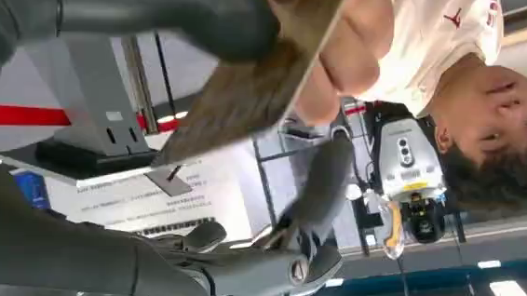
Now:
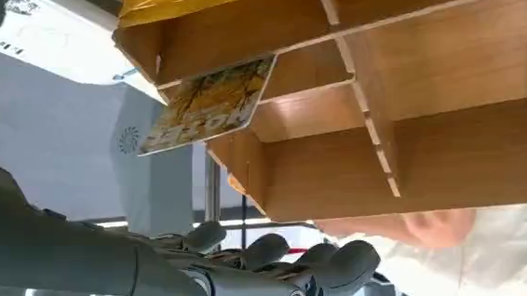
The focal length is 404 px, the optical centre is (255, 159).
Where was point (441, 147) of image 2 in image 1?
out of view
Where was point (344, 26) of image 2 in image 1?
out of view
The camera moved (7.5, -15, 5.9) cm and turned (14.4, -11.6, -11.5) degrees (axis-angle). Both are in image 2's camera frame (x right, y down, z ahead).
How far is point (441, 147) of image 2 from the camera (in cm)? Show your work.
Same point in image 1: out of view, so can't triangulate
Estimated depth ≈ 25.3 cm
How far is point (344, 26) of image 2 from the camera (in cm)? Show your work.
Same point in image 1: out of view, so can't triangulate
Estimated depth ≈ 16.5 cm
